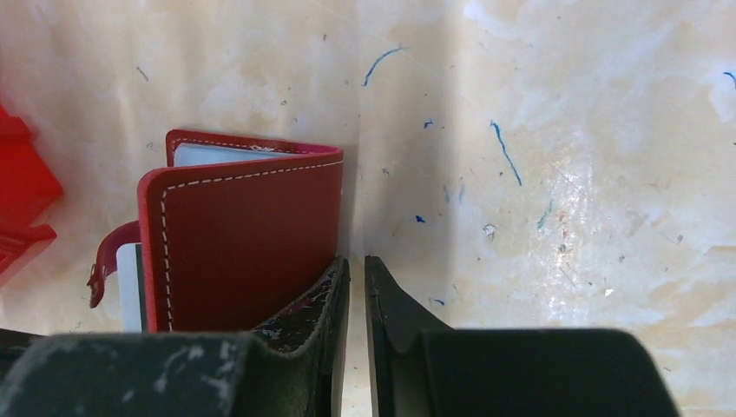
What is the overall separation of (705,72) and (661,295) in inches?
2.88

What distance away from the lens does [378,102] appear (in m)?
0.138

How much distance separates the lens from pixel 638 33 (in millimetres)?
114

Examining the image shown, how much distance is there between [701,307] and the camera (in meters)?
0.127

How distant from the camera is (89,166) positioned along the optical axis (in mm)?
178

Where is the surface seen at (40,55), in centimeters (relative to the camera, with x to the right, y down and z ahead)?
(-15.1, -7.2, 17.1)

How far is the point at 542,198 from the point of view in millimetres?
132

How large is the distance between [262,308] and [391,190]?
6.4 centimetres

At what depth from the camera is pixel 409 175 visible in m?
0.141

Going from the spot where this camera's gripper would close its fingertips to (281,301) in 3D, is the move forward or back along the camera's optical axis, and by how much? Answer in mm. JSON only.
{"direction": "back", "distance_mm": 29}

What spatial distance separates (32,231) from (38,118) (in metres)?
0.062

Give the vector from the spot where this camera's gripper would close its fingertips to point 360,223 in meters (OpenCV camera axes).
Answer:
(0.001, -0.015, 0.001)

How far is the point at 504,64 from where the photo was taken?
0.125m

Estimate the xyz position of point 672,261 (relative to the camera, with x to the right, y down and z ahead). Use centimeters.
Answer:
(10.3, 1.7, 12.6)

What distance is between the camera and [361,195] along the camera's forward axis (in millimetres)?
148

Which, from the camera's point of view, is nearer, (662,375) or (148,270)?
(148,270)

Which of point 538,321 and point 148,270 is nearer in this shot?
point 148,270

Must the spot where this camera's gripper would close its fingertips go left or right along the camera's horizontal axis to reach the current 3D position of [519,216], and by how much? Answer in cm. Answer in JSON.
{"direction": "right", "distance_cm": 5.8}

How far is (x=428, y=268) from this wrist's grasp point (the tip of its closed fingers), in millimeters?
28

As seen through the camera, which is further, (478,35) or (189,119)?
(189,119)

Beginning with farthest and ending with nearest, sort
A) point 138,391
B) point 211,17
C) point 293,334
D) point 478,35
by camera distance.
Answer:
point 211,17 → point 478,35 → point 293,334 → point 138,391

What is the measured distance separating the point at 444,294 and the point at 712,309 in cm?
8.9

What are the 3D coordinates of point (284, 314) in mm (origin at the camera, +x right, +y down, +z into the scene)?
(-20, 24, 89)

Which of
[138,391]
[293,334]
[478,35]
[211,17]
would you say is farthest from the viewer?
[211,17]

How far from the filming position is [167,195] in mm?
76

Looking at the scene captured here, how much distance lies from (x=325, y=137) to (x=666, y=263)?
129 mm
